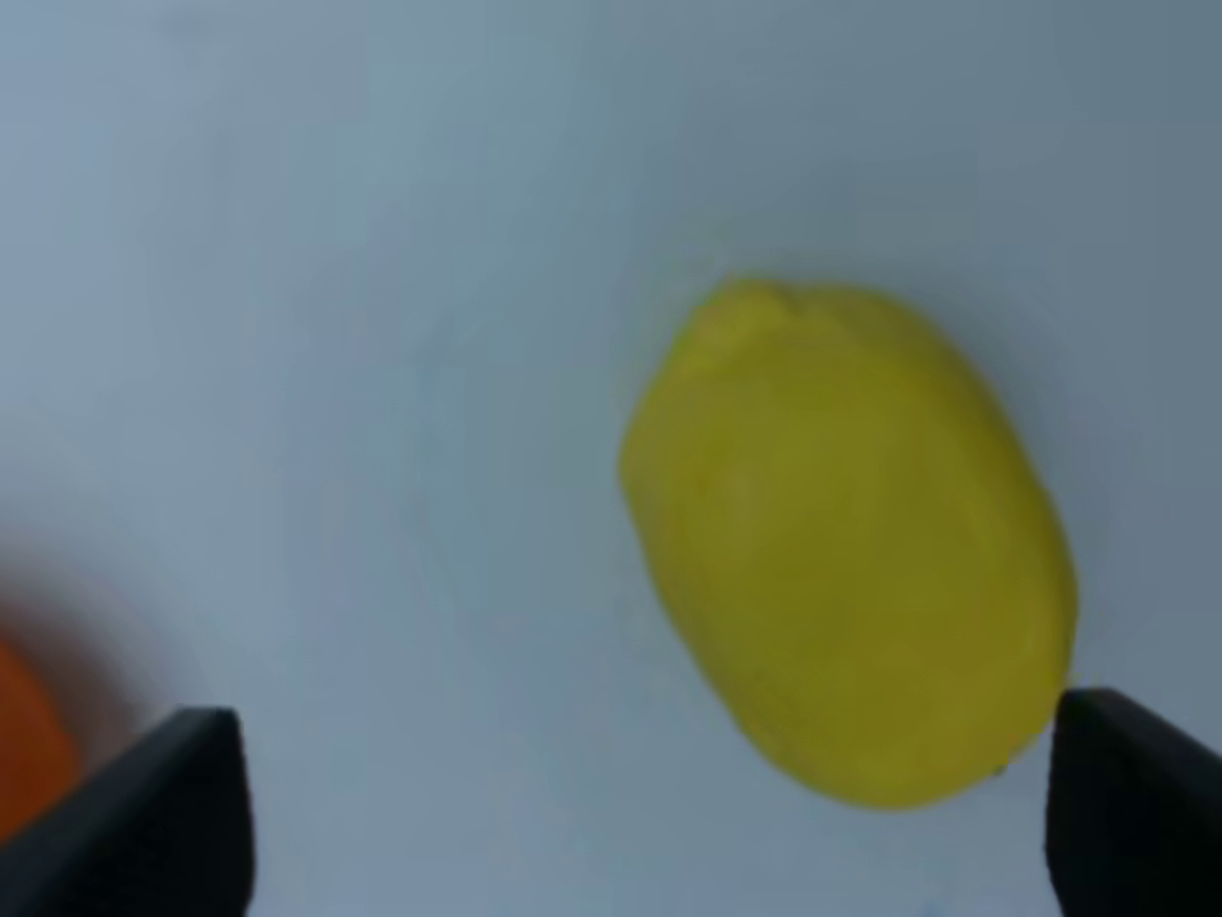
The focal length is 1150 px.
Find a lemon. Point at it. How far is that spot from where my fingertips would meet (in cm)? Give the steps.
Where the fingertips would meet: pixel (651, 761), depth ~ 12.0 cm
Lemon: pixel (852, 553), depth ~ 15.9 cm
Ahead = object depth - fingertip depth = 15.9 - 12.0 = 3.9 cm
Right of the fingertips ~ 2.9 cm
Down from the fingertips ~ -1.9 cm
Straight-line distance = sqrt(ahead**2 + right**2 + down**2) = sqrt(3.9**2 + 2.9**2 + (-1.9)**2) = 5.2 cm
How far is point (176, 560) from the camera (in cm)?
20.5
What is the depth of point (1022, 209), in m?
0.200
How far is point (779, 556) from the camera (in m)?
0.159
